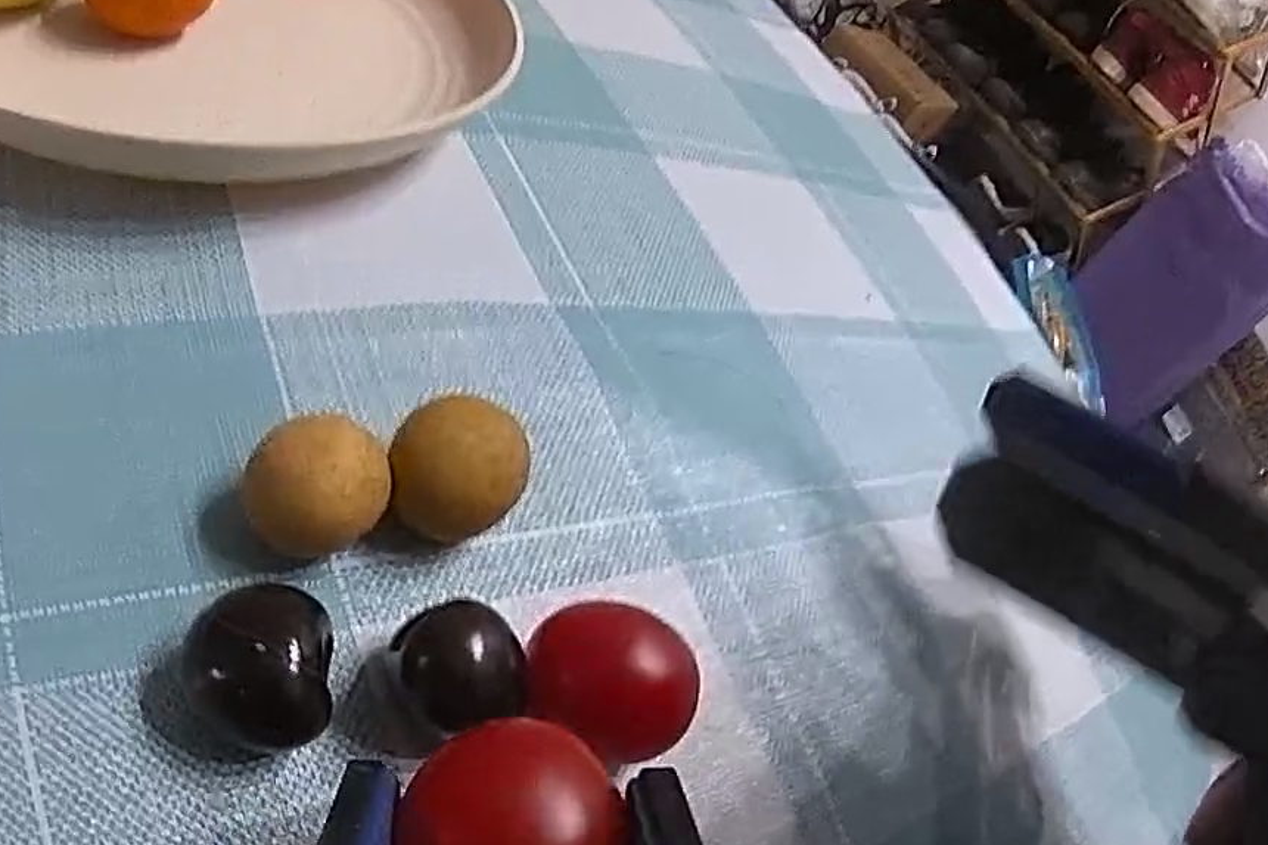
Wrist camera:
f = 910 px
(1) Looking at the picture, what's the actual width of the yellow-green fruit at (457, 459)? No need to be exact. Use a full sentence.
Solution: The span of the yellow-green fruit at (457, 459) from edge to edge is 28 mm.
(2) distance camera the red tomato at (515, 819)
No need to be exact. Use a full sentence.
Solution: The camera depth at the red tomato at (515, 819) is 109 mm.
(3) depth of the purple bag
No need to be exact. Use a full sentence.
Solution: The purple bag appears at a camera distance of 1043 mm.
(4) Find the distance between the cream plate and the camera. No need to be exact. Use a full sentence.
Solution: In camera coordinates, the cream plate has a depth of 233 mm.
